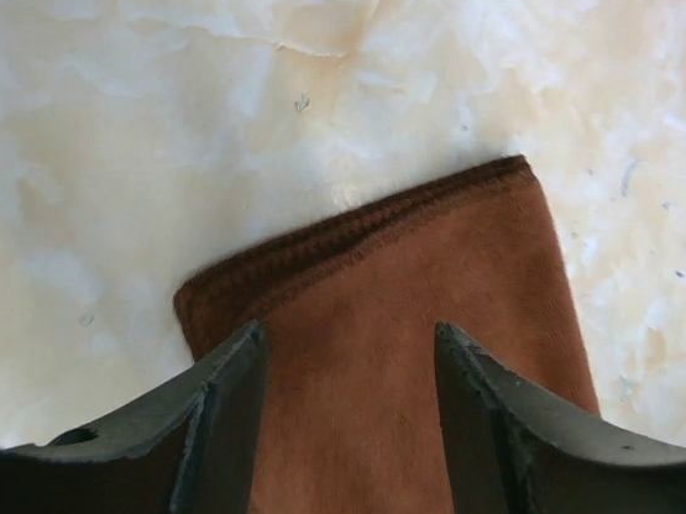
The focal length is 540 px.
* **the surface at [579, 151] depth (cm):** 22.7
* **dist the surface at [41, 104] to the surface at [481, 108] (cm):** 15.3
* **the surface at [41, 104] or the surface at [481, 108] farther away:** surface at [481, 108]
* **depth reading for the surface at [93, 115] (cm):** 16.4
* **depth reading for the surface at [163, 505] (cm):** 6.8
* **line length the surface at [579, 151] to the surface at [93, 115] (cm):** 18.8
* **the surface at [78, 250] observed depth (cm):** 16.6
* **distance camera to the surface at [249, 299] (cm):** 18.0
